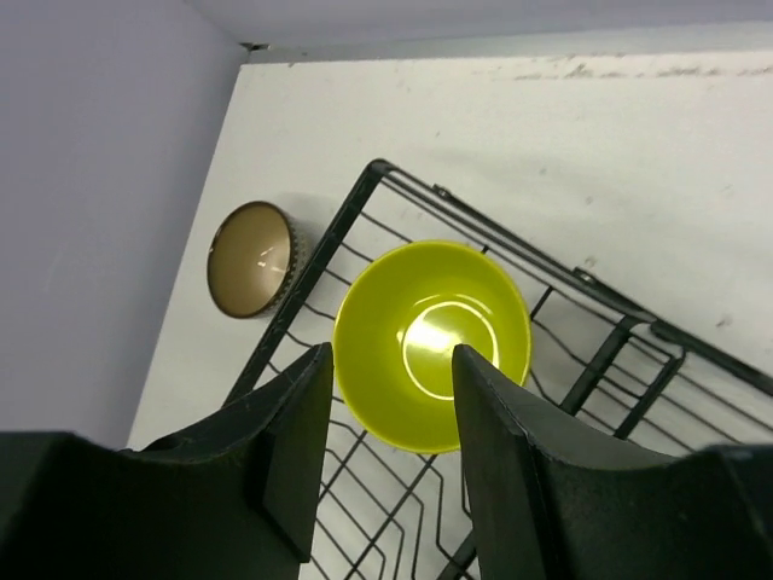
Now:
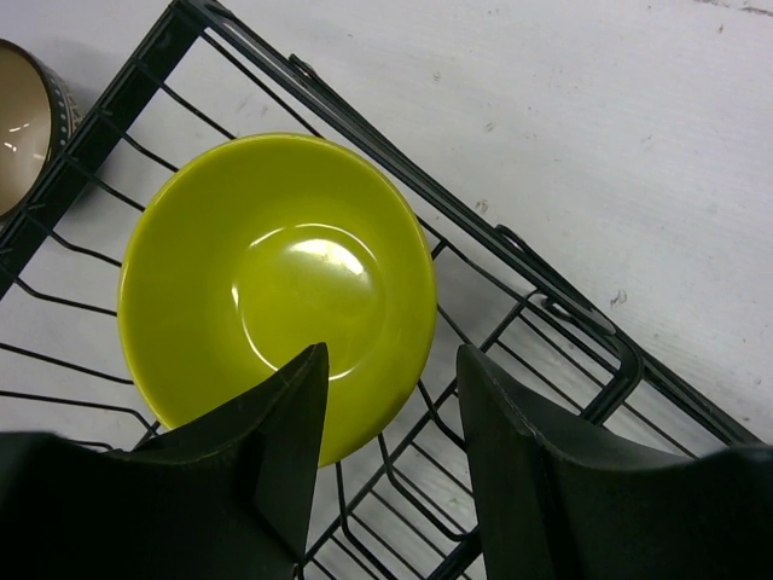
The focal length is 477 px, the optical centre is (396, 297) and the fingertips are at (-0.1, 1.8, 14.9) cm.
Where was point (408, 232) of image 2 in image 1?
[509, 292]
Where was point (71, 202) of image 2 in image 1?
[314, 286]
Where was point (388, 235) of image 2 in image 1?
[496, 295]
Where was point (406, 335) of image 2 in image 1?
[511, 364]
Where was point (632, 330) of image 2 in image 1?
[741, 347]
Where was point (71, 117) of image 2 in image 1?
[300, 240]
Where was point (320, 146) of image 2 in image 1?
[447, 246]
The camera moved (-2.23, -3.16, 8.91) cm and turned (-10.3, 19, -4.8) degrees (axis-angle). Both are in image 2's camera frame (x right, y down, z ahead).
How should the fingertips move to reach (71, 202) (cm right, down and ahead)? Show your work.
Same point in image 1: (314, 286)
Lens distortion: small
Corrected for the turn = (314, 286) rotated by (10.3, -19, 4.8) degrees = (135, 176)
Parallax in x = 135 − 71 = 64 px
Pixels from centre = 135 − 396 = -261 px
Depth = (focal length × move right − pixels from centre × move ahead) / parallax = (477 × (-2.23) − (-261) × 8.91) / 64 = (-1063.71 − (-2325.51)) / 64 = 1261.8 / 64 = 19.7 cm
Right of the camera ≈ -13.6 cm
Down from the camera ≈ -4.0 cm
From the fingertips = (right, down, depth) − fingertips = (-13.6, -4.0, 19.7) − (-0.1, 1.8, 14.9) = (-13.5, -5.8, 4.8) cm
If I closed now, would that point be between the fingertips? no
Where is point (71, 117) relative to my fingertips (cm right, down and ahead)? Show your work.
Same point in image 1: (300, 240)
Lens distortion: too large to triangulate
Depth ≈ 27.5 cm
Right of the camera ≈ -19.0 cm
Down from the camera ≈ -10.5 cm
From the fingertips = (right, down, depth) − fingertips = (-19.0, -10.5, 27.5) − (-0.1, 1.8, 14.9) = (-18.9, -12.3, 12.6) cm
If I closed now, would that point be between the fingertips? no
